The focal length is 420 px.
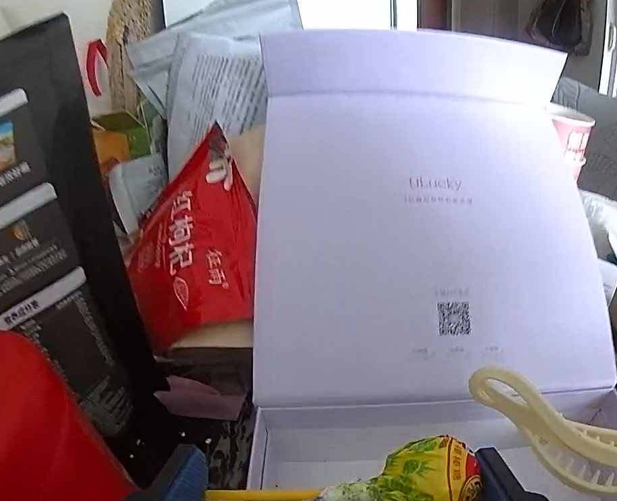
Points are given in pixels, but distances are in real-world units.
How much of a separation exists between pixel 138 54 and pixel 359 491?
0.473 metres

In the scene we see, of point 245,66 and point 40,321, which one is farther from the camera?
point 245,66

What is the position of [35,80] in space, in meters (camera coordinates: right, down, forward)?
(-0.137, -0.095, 0.165)

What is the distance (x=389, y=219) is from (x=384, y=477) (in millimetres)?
176

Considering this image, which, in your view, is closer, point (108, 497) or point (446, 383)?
point (108, 497)

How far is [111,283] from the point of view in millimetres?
218

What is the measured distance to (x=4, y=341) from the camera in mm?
130

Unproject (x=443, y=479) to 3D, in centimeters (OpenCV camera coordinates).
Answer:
(3.2, 5.3, 8.3)

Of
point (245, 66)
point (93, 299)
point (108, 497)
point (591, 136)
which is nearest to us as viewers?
point (108, 497)

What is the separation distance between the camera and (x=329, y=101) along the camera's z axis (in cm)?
29.4

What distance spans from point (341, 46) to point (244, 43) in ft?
0.437

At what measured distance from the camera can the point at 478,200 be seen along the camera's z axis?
251 mm

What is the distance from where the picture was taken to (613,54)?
126.9 cm

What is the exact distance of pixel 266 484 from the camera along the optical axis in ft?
0.622

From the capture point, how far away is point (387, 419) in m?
0.210

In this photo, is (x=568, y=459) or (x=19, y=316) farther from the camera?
(x=19, y=316)

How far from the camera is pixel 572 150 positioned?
331 millimetres

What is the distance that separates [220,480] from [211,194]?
0.190 m

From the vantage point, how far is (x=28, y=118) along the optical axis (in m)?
0.167

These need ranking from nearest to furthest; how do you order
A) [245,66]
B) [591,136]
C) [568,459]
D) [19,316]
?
[568,459] < [19,316] < [245,66] < [591,136]

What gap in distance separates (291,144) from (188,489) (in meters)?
0.231

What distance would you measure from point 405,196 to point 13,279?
9.07 inches

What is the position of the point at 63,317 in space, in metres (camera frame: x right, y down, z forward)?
(-0.132, 0.029, 0.193)
